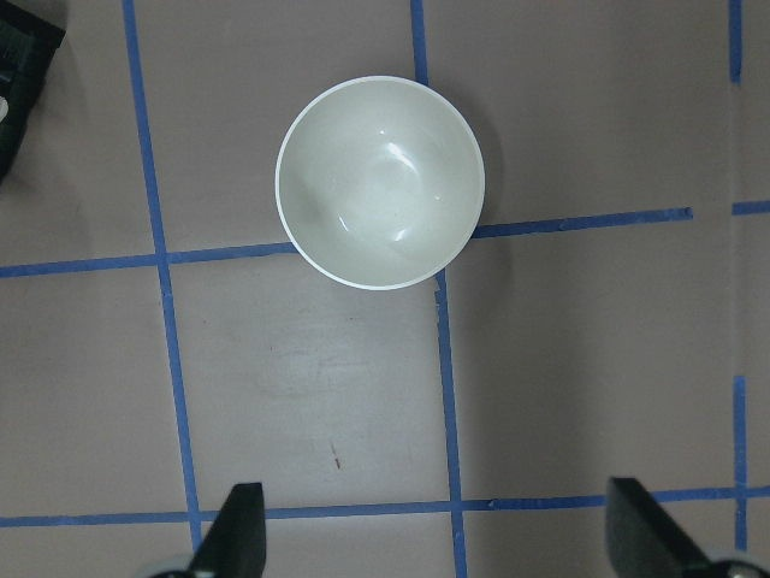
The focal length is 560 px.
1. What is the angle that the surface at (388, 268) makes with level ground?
71 deg.
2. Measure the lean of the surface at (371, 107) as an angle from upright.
24 deg.
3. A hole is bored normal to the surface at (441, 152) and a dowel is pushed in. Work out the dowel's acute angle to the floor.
30 deg.
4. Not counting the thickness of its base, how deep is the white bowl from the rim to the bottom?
6.7 centimeters.
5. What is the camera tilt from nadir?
8 deg.
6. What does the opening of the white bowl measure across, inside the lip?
14.0 centimeters.
